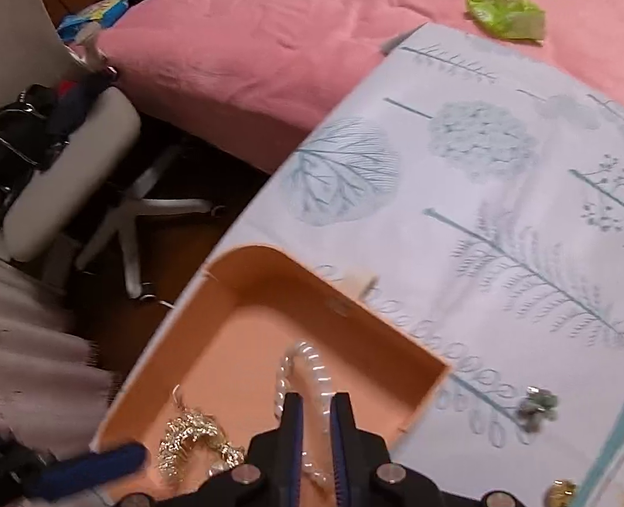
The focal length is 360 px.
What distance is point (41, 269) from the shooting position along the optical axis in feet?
3.380

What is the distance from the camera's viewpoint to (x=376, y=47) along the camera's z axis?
1.717 feet

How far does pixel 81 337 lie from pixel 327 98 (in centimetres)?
109.4

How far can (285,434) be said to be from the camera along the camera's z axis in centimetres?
9.0

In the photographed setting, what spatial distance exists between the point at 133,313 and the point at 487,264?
1.078 m

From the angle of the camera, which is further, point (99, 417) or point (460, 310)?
point (99, 417)

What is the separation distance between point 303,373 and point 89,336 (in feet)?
3.734

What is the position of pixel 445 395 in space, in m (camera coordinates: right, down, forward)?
(0.074, 0.076, 0.177)

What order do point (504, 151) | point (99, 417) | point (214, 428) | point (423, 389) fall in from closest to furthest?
point (423, 389)
point (214, 428)
point (504, 151)
point (99, 417)

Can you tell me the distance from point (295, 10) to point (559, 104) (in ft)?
1.938

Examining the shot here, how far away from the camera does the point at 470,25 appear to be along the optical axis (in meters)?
0.497

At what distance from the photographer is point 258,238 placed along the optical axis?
248 millimetres

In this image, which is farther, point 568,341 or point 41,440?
point 41,440

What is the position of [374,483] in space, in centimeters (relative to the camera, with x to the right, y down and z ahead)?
(1.4, 5.2, 6.9)

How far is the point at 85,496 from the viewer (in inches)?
7.56

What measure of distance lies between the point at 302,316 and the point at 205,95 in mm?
603

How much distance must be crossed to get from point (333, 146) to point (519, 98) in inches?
6.77

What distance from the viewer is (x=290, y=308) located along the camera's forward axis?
216 mm

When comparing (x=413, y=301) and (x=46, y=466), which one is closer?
(x=46, y=466)

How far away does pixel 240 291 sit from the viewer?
219 millimetres

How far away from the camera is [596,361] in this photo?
0.160 meters

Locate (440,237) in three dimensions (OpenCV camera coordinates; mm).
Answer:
(81, -12, 218)

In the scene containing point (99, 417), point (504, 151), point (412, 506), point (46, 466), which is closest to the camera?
point (412, 506)
